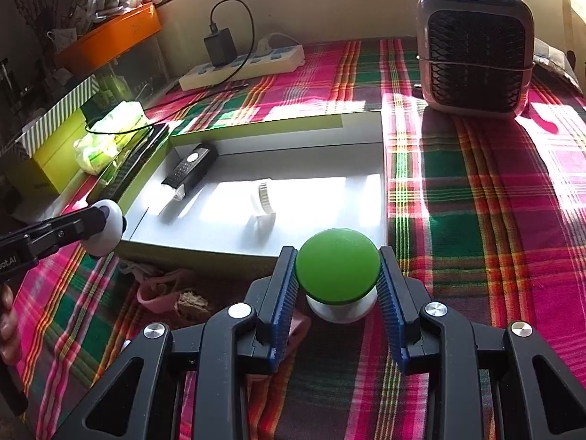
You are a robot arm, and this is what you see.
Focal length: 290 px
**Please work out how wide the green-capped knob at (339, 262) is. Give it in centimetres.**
3.3 centimetres

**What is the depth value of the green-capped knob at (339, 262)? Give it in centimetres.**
10.9 centimetres

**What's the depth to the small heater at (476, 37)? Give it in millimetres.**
216 millimetres

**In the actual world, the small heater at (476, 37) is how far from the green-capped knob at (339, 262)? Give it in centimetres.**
23.2 centimetres

